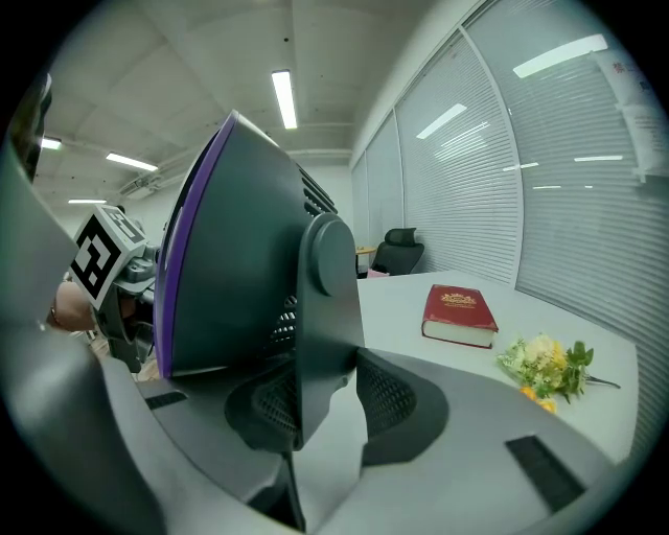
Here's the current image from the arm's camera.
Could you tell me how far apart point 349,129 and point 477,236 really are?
Roughly 3.77 m.

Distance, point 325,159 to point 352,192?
Roughly 1.08 m.

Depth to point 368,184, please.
Roughly 2.38 m.

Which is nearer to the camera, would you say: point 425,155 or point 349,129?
Point 425,155.

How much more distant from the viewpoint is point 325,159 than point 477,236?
Roughly 2.59 m.

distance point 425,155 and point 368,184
Roughly 1.48 m.

